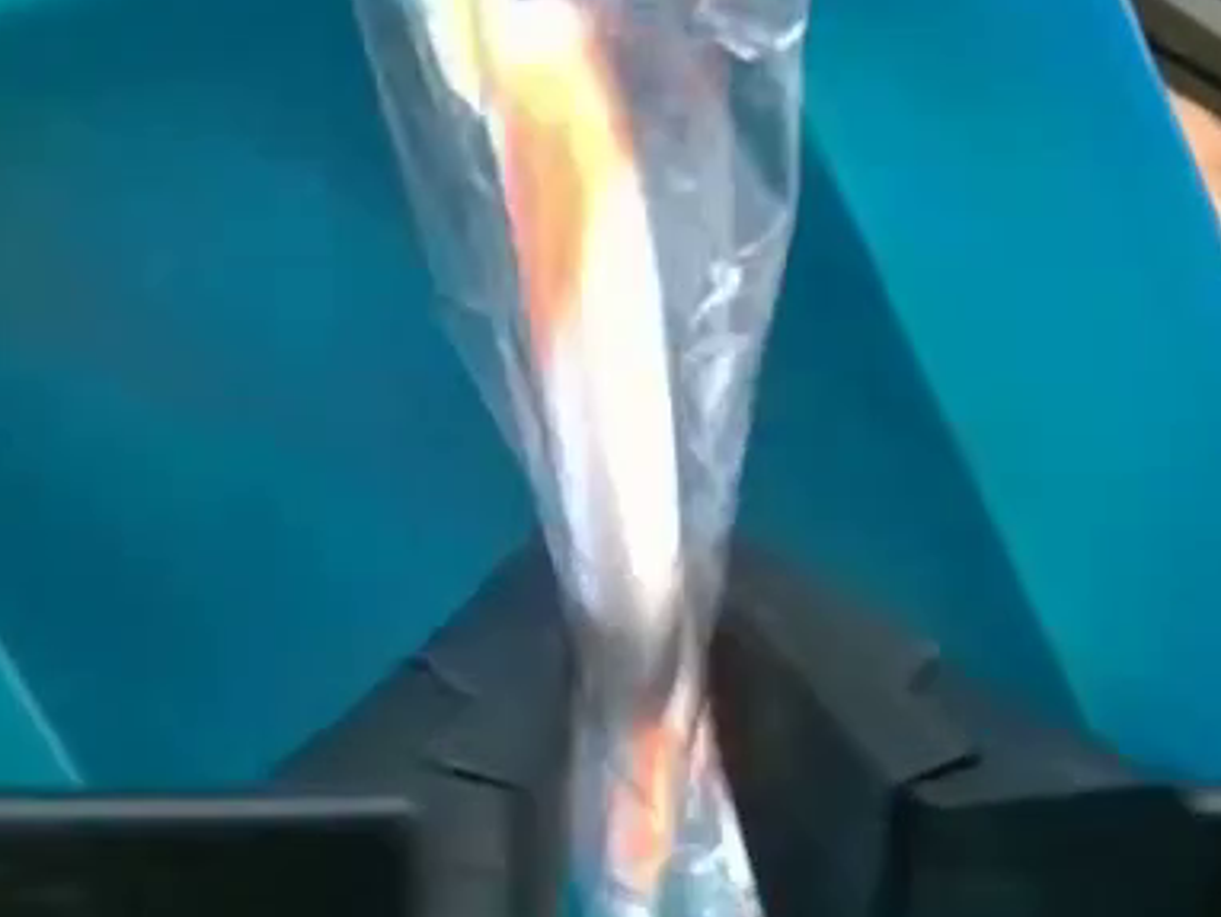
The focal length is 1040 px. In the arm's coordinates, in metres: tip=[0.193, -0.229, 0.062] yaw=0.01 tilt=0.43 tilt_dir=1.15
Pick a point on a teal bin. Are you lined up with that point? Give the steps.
Teal bin: at (14, 480)
Spot straight below the gripper: (650, 557)
Offset right in the picture ≈ -0.080 m
Offset up in the picture ≈ 0.005 m
Picture right, in the arm's axes = (cos(yaw), sin(yaw)) = (cos(0.01), sin(0.01)) = (1.000, 0.010)
Picture up, in the arm's axes = (-sin(yaw), cos(yaw)) = (-0.010, 1.000)
Move = offset right × picture right + offset up × picture up = -0.080 × (1.000, 0.010) + 0.005 × (-0.010, 1.000) = (-0.080, 0.004) m
New position = tip + move = (0.193, -0.229) + (-0.080, 0.004) = (0.113, -0.225) m
Length of the move = √((-0.080)² + 0.004²) = 0.080 m
Lined up (within 0.02 m)? 0.080 ≥ 0.02, so no
